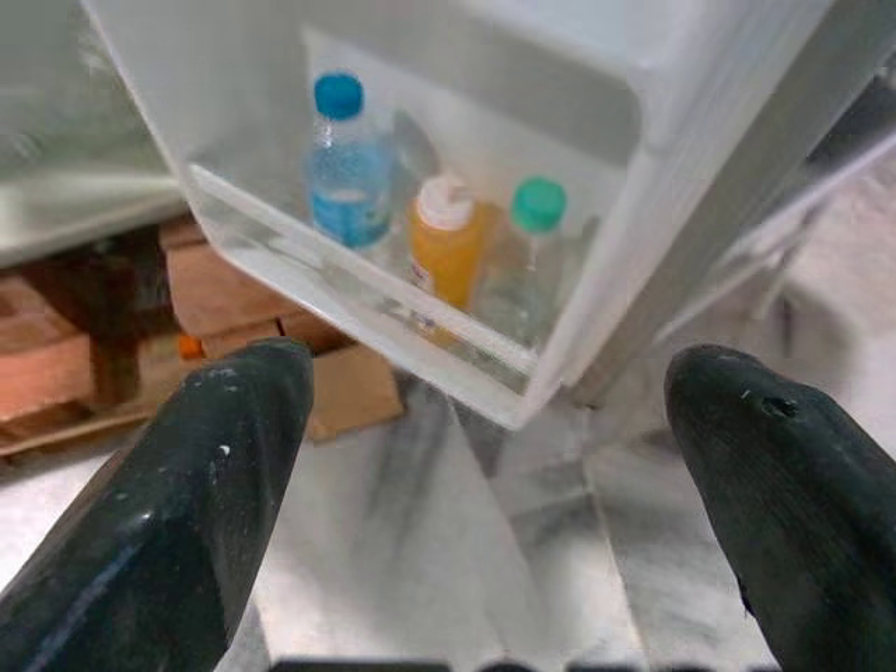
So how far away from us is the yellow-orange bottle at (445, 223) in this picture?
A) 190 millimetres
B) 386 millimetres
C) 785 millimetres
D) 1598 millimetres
B) 386 millimetres
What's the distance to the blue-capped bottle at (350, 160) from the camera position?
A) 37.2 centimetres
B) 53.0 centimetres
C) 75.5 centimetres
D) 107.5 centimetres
A) 37.2 centimetres
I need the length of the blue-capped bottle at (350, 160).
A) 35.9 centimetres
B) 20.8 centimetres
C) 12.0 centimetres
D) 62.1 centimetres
C) 12.0 centimetres
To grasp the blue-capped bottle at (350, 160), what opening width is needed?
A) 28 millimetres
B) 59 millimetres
B) 59 millimetres
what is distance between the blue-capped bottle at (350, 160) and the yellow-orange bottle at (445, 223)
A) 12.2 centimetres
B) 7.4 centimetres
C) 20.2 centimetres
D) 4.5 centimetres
B) 7.4 centimetres
